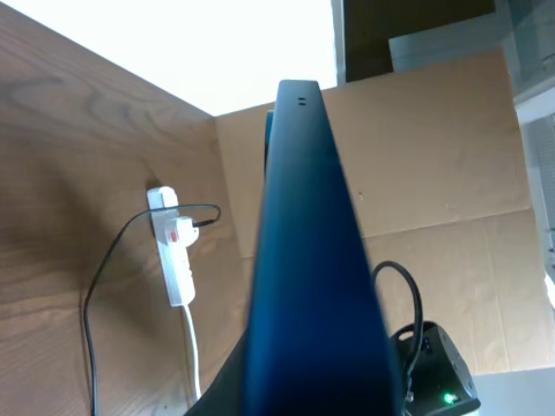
[request] camera to the socket at column 177, row 260 distance pls
Measure in cm.
[reply] 65.2 centimeters
[request] Guess how far the spot at pixel column 57, row 47 is from the lens. Measure in cm.
[reply] 49.7 centimeters
[request] how far away is the socket at column 177, row 260 from the spot at pixel column 445, row 253
Measure in cm.
[reply] 67.8 centimeters
[request] Need depth of the spot at pixel column 441, row 216 from the camera. Measure in cm.
[reply] 94.8 centimeters
[request] Depth reading at the spot at pixel column 476, row 139 (cm)?
[reply] 91.0 centimeters
[request] Need the closer of the spot at pixel column 211, row 356 and the spot at pixel column 445, row 253 to the camera.
[reply] The spot at pixel column 211, row 356
[request] Is the spot at pixel column 206, row 163 nearer than 70 centimeters to the camera or not? (yes/no)
[reply] No
[request] need distance the spot at pixel column 57, row 47 to the spot at pixel column 211, row 356
Measure in cm.
[reply] 59.5 centimeters
